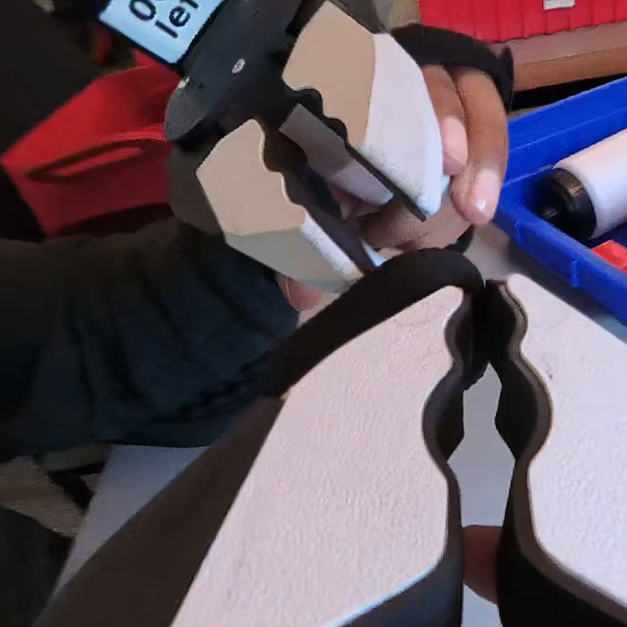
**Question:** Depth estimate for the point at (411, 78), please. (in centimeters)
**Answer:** about 16.4 cm

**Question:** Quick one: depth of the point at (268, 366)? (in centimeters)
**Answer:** about 47.5 cm

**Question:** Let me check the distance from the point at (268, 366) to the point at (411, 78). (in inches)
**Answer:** about 13.0 in

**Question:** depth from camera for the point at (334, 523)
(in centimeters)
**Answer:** about 7.7 cm

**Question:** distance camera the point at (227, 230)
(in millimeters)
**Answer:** about 190 mm

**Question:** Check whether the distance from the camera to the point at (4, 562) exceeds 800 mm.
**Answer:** no

